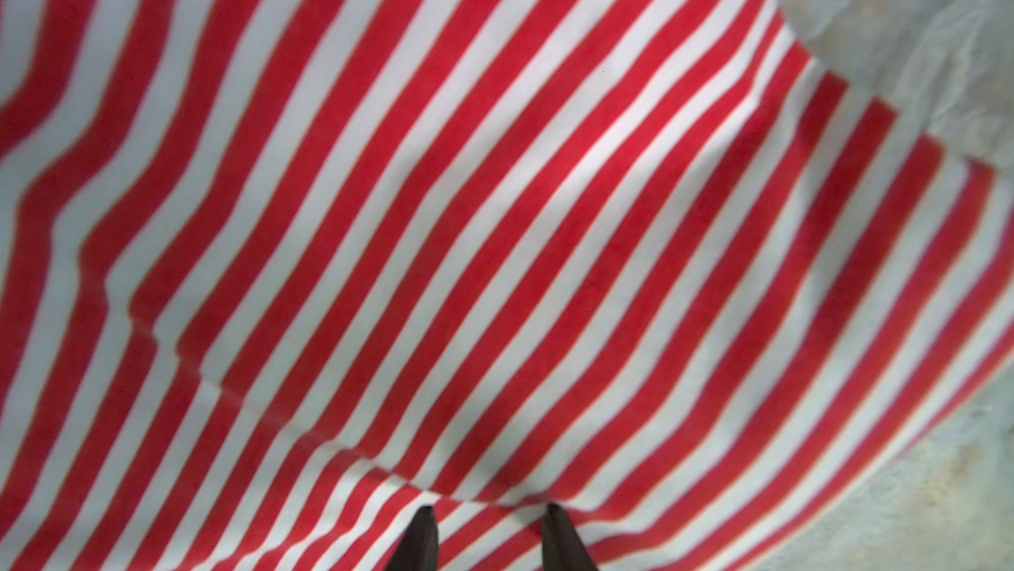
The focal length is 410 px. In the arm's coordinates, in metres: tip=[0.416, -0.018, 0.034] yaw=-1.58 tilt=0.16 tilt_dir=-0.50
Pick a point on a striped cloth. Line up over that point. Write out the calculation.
Striped cloth: pixel (397, 211)
Going straight down, the gripper lands at: (485, 499)
Gap right in the image ≈ -0.018 m
Gap up in the image ≈ 0.065 m
Image right, in the arm's axes = (cos(yaw), sin(yaw)) = (cos(-1.58), sin(-1.58)) = (-0.009, -1.000)
Image up, in the arm's axes = (-sin(yaw), cos(yaw)) = (1.000, -0.009)
Move = gap right × image right + gap up × image up = -0.018 × (-0.009, -1.000) + 0.065 × (1.000, -0.009) = (0.065, 0.017) m
New position = tip + move = (0.416, -0.018) + (0.065, 0.017) = (0.481, -0.001) m
Distance to move = √(0.065² + 0.017²) = 0.067 m
Lined up before the move (within 0.02 m)? 0.067 ≥ 0.02, so no
